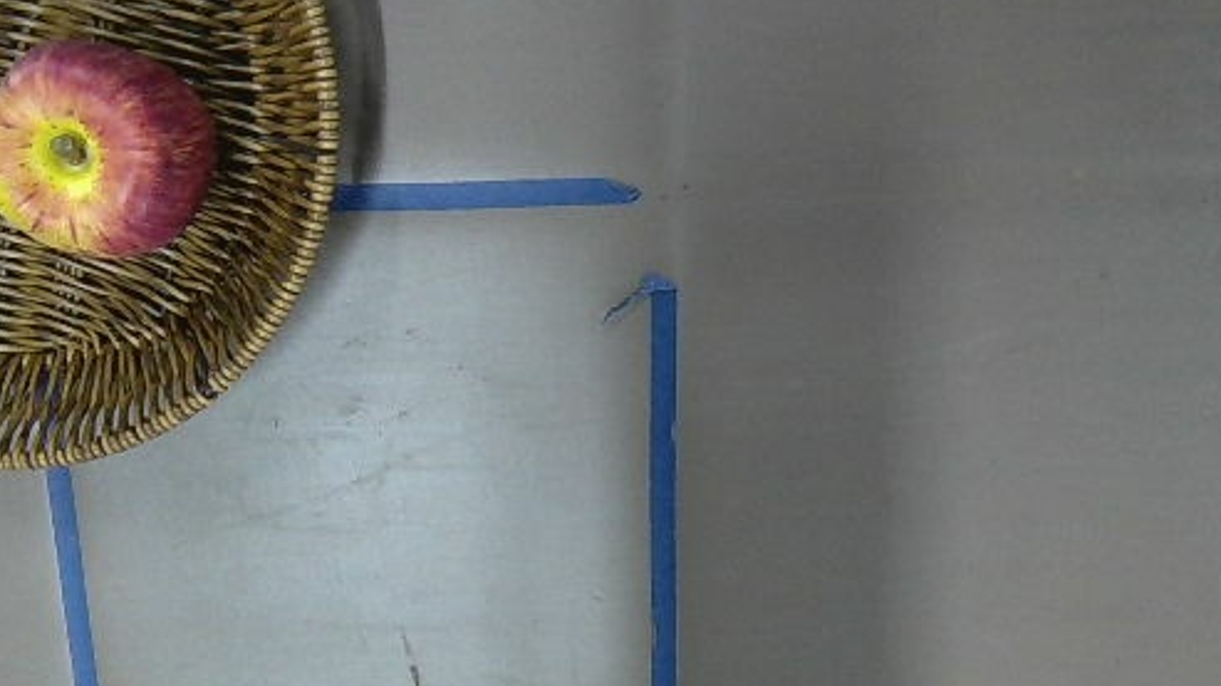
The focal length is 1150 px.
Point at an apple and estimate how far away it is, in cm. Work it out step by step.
Location: (90, 137)
Opposite edges: (47, 244), (141, 56)
Size in pixels = √((141 − 47)² + (244 − 56)²) = 210 px
Actual size ≈ 6.7 cm
Depth = focal length × actual size / size in pixels = 1150 × 6.7 / 210 = 36.7 cm
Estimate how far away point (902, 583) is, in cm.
45.2
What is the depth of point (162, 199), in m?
0.365
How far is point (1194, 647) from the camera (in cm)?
45.5
